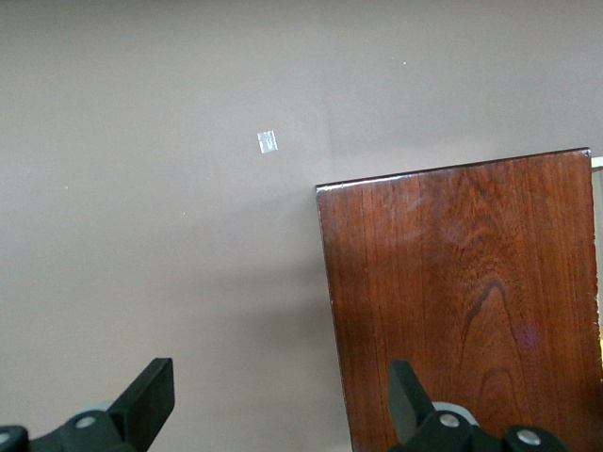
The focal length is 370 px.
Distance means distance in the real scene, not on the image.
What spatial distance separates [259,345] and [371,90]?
1.379 feet

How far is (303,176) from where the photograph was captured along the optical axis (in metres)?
0.543

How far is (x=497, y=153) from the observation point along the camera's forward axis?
0.536 metres

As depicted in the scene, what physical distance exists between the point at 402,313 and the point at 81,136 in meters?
0.516

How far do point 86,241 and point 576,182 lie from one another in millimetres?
631

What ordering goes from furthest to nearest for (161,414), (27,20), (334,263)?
(27,20) → (334,263) → (161,414)

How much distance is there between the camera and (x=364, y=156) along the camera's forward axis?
21.21 inches

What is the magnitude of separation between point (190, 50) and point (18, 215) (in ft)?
1.193

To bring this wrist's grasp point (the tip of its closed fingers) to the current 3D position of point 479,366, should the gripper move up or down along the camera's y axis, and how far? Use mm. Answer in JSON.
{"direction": "down", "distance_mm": 72}

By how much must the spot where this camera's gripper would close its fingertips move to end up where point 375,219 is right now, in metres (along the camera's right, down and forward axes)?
(0.076, -0.072, 0.176)

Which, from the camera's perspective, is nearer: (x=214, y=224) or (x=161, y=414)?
(x=161, y=414)

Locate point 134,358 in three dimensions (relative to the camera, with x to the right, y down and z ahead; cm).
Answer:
(-27.1, 20.4, 57.7)

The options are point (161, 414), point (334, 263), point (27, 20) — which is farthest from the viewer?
point (27, 20)

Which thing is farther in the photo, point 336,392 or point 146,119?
point 336,392

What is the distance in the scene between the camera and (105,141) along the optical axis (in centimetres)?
54.0

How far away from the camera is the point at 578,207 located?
1.109 ft

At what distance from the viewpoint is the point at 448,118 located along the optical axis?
0.532 m

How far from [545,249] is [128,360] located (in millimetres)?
591

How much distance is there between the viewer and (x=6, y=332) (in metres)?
0.575

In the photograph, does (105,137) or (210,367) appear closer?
(105,137)

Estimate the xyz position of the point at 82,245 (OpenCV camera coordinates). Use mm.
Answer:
(-342, 23, 558)

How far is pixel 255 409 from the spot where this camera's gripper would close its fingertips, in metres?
0.482

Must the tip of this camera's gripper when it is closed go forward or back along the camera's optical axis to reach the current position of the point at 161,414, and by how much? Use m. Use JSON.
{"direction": "back", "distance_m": 0.023}

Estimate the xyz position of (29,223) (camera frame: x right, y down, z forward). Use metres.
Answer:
(-0.422, -0.010, 0.555)

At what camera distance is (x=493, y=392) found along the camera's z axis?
14.13 inches

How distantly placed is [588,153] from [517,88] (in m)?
0.238

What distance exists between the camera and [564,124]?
0.530 meters
